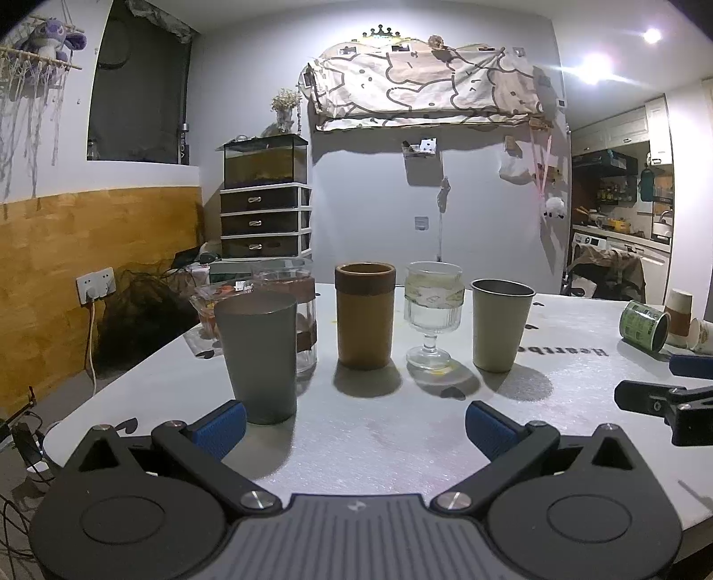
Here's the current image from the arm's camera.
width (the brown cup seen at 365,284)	6.5cm.
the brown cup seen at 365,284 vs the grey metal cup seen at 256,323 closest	The grey metal cup.
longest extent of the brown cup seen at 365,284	13.3cm.
